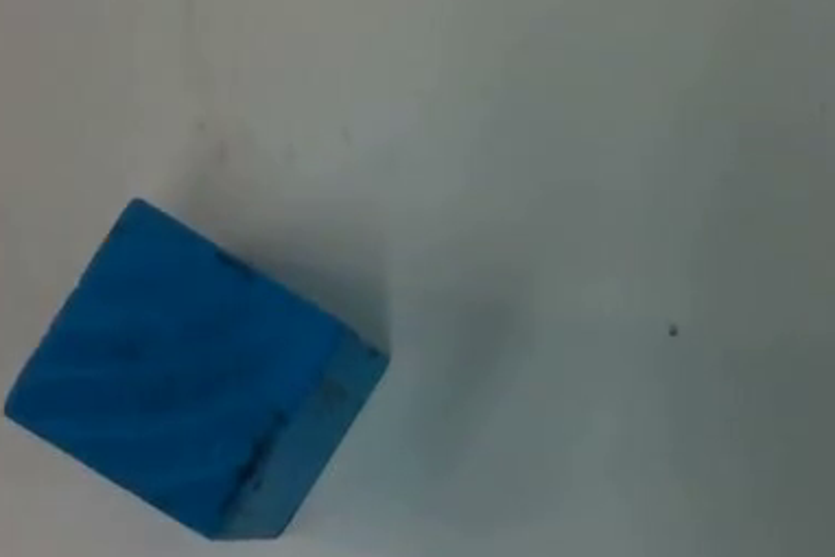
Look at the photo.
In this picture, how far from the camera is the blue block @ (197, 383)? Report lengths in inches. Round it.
Roughly 10in.
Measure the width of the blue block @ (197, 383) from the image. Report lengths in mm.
Somewhere near 64mm.
